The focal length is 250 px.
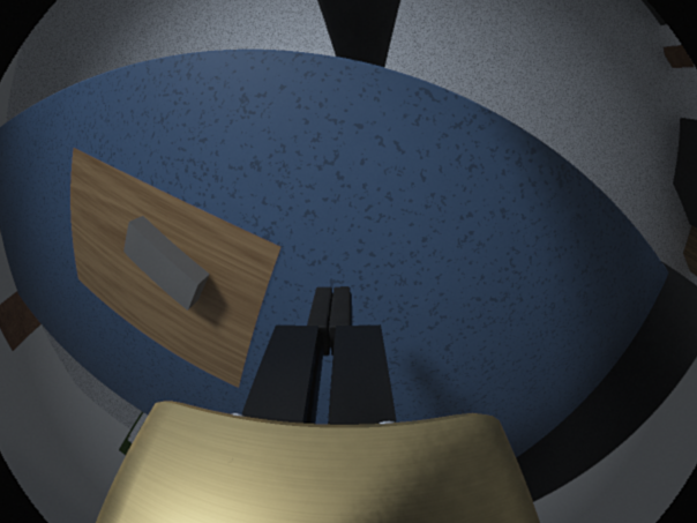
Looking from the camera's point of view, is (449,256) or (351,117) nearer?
(351,117)

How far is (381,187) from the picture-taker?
0.532 ft

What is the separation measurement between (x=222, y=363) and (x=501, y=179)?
330mm

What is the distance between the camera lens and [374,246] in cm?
18.0

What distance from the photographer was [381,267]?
0.610ft

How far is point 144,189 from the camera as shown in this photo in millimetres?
168

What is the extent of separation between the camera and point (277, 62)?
0.421ft

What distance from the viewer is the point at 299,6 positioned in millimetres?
500

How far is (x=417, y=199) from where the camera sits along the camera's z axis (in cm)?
16.3

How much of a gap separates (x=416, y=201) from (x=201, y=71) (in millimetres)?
197

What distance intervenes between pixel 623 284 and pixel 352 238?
0.354 m

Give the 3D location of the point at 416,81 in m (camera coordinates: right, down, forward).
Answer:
(0.044, -0.120, 0.130)

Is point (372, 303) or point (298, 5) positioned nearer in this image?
point (372, 303)

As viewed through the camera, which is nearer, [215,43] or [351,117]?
[351,117]

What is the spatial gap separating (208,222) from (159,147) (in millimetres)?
85

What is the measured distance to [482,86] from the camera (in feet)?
1.907

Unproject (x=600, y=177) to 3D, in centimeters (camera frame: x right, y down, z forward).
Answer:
(109.2, -37.6, 62.5)

